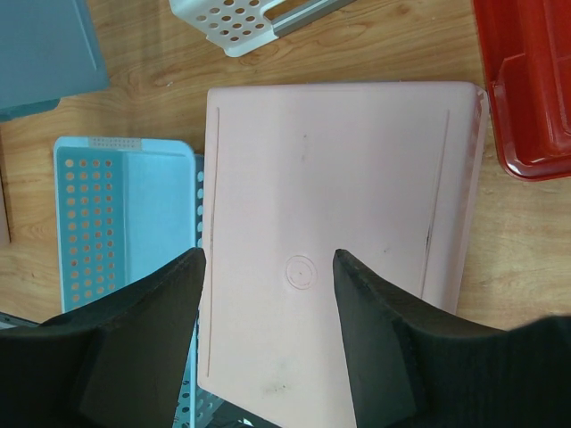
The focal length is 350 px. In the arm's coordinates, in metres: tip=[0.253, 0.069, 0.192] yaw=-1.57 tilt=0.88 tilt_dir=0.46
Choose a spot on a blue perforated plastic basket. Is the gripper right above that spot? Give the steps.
Blue perforated plastic basket: at (129, 192)
Going straight down, the gripper lands at: (340, 228)
Gap right in the picture ≈ -0.317 m
Gap up in the picture ≈ 0.013 m
Picture right, in the arm's axes = (cos(yaw), sin(yaw)) = (cos(-1.57), sin(-1.57)) = (0.001, -1.000)
Picture up, in the arm's axes = (-sin(yaw), cos(yaw)) = (1.000, 0.001)
Move = gap right × picture right + gap up × picture up = -0.317 × (0.001, -1.000) + 0.013 × (1.000, 0.001) = (0.013, 0.317) m
Goal = tip + move = (0.253, 0.069) + (0.013, 0.317) = (0.266, 0.386) m
Distance to move = √(0.013² + 0.317²) = 0.317 m
Lined up (within 0.02 m)? 0.317 ≥ 0.02, so no
